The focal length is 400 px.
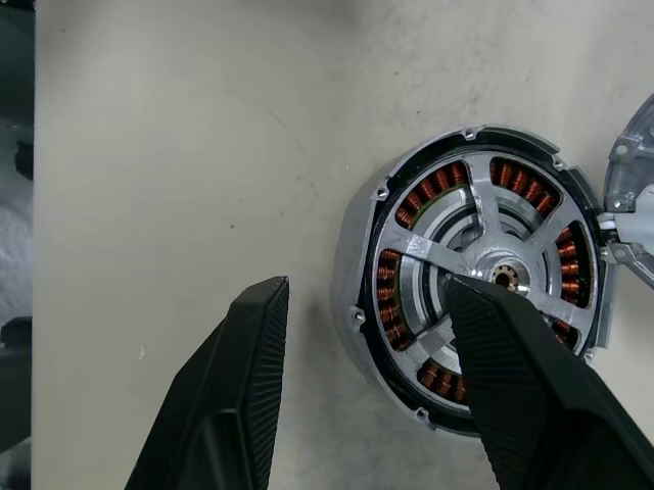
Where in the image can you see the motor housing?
[480, 275]

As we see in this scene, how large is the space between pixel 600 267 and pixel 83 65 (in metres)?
0.173

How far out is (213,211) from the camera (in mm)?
125

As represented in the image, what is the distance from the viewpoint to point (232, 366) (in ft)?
0.216

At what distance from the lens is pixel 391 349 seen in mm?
117

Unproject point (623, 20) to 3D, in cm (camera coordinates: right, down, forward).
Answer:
(13.5, -10.2, 18.0)

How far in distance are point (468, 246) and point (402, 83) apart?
0.066 metres

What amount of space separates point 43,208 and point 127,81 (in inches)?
1.75

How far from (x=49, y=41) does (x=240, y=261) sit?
0.274 ft

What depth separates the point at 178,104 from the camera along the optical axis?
123 mm

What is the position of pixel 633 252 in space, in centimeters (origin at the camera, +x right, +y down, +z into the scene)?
(9.8, 0.2, 12.7)

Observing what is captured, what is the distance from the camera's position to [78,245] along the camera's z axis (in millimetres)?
114

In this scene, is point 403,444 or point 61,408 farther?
point 403,444

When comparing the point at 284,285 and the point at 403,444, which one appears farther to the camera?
the point at 403,444

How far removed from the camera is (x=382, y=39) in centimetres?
14.5

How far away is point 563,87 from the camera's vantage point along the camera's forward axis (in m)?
0.170

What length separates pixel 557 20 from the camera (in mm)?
170
